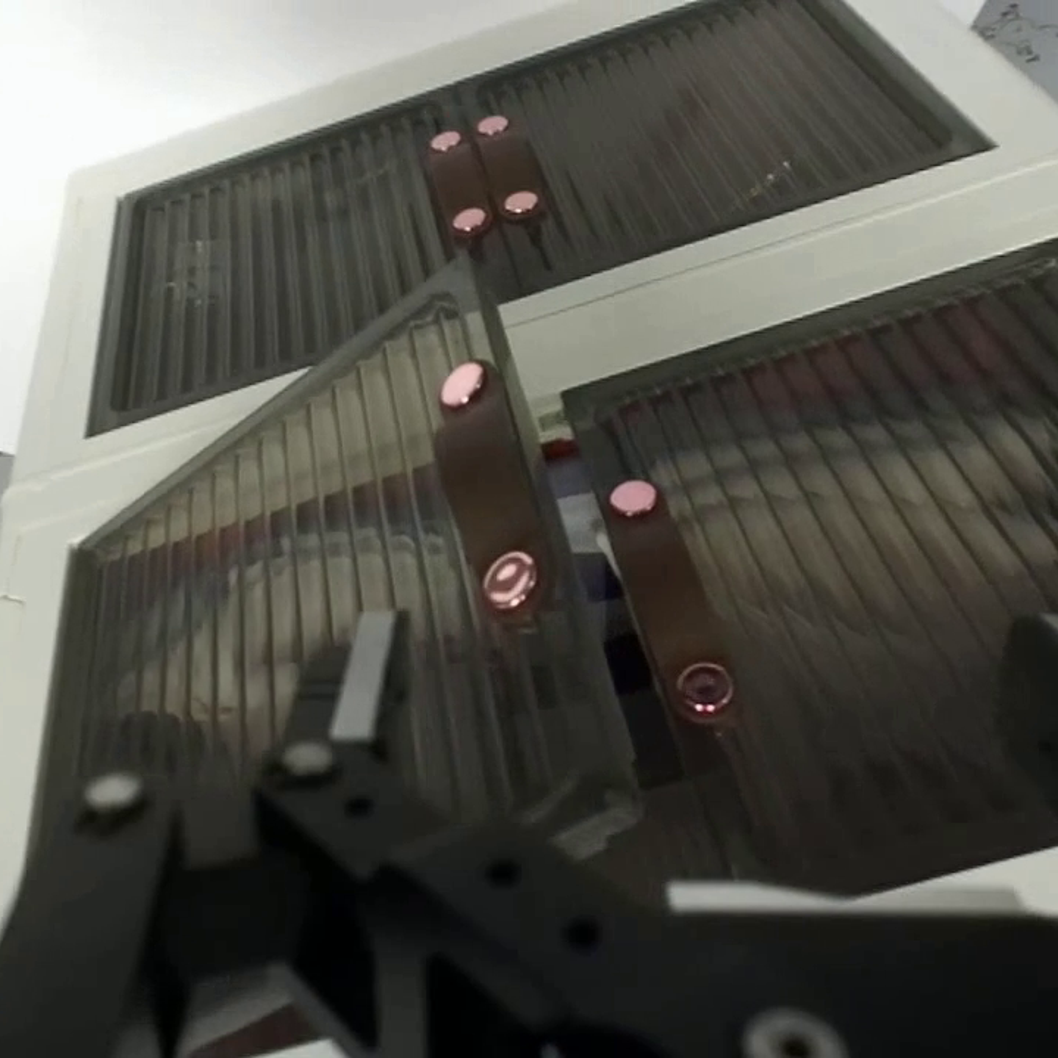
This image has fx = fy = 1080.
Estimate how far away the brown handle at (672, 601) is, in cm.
33.1
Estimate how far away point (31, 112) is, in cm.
61.4
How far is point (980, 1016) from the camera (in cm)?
8.5
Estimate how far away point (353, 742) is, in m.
0.12
